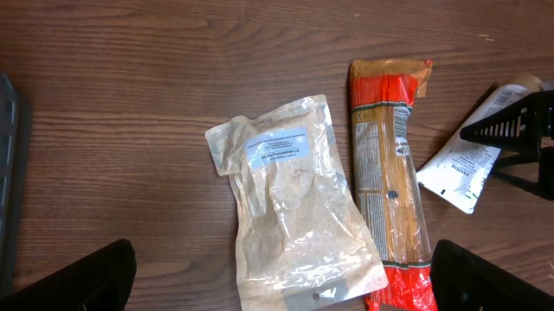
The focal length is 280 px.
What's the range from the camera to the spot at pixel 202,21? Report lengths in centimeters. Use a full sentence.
In camera coordinates, the spot at pixel 202,21 has a depth of 34.1 cm.
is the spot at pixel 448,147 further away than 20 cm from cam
Yes.
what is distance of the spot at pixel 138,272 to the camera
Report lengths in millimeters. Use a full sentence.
From the viewpoint of this photo, the spot at pixel 138,272 is 295 mm away.
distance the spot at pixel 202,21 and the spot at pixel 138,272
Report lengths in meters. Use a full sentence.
The straight-line distance between the spot at pixel 202,21 and the spot at pixel 138,272 is 0.297 m.
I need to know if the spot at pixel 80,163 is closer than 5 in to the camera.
No.
